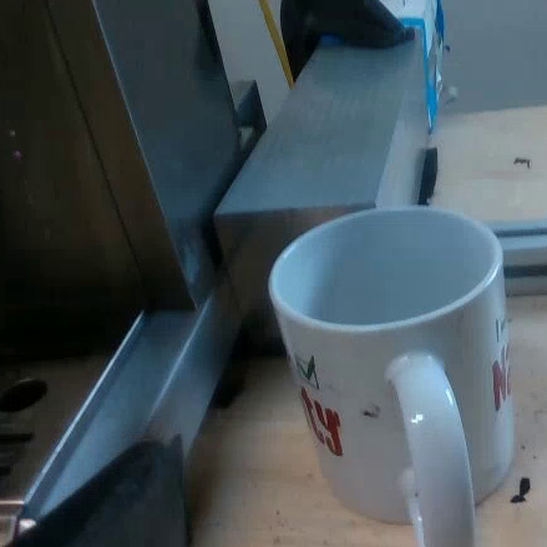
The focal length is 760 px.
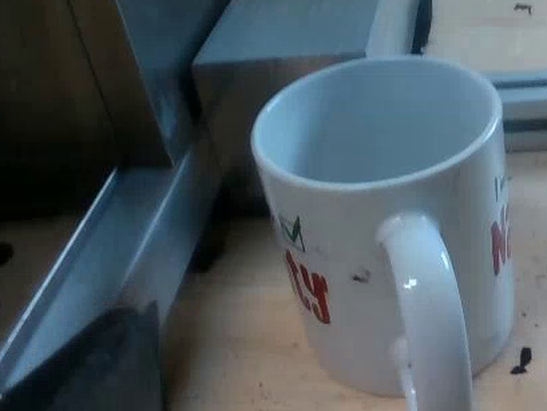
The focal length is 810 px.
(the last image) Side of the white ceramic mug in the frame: right.
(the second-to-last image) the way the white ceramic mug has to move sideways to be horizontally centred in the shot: left.
